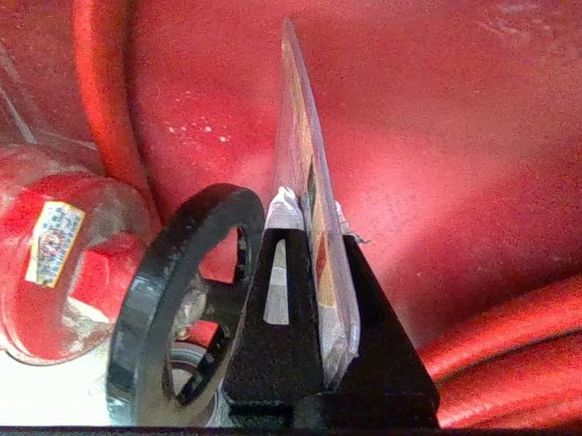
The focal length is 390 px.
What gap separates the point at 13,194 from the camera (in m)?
0.209

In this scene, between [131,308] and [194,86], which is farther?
[194,86]

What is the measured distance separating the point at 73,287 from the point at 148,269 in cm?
9.2

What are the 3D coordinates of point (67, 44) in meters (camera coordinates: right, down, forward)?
(-0.165, -0.129, 0.280)

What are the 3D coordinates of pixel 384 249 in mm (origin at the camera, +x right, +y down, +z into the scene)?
(65, 23, 280)

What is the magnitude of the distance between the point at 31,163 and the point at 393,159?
220 millimetres

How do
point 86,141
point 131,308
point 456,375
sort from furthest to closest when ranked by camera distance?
1. point 86,141
2. point 456,375
3. point 131,308

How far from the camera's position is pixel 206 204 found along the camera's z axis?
0.661ft

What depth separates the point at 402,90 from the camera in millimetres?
214

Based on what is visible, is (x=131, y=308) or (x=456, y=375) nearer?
(x=131, y=308)

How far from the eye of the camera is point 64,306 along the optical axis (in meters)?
0.228

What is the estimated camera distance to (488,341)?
0.222 m

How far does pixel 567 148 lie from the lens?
20.0 centimetres

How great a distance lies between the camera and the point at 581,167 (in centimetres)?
20.3

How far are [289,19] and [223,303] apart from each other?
19.3 cm

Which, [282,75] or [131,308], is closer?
[131,308]

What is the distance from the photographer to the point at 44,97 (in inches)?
12.44

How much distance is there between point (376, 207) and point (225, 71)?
13.2cm

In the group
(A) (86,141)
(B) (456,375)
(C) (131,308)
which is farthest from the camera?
(A) (86,141)

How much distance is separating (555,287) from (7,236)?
291 millimetres

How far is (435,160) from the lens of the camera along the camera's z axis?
0.229 metres

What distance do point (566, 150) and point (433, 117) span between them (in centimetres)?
6.6

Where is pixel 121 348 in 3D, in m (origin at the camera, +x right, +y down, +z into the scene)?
(-0.074, 0.057, 0.166)
